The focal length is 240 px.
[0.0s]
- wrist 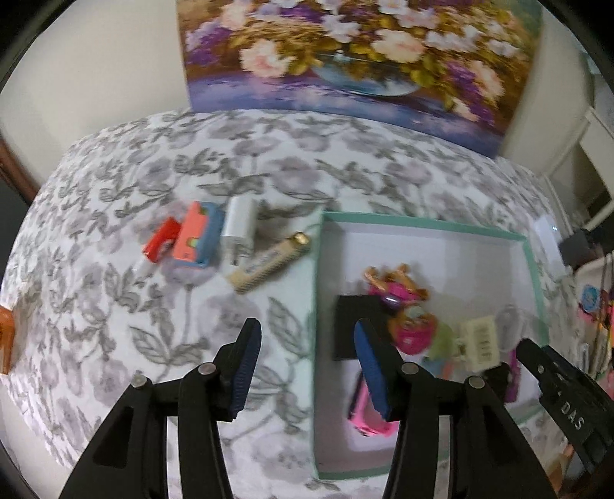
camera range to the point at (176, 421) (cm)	16.0
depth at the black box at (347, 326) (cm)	17.4
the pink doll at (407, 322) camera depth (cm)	17.2
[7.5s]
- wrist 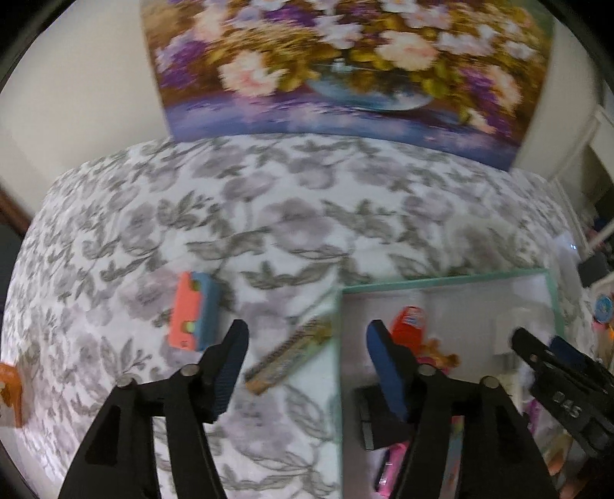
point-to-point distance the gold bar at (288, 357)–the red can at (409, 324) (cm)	9.5
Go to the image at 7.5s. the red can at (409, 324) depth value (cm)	16.3
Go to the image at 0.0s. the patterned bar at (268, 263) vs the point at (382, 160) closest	patterned bar at (268, 263)
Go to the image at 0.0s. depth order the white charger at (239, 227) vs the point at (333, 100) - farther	point at (333, 100)
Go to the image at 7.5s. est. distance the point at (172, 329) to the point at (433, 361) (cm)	21.7
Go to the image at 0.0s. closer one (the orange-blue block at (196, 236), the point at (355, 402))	point at (355, 402)
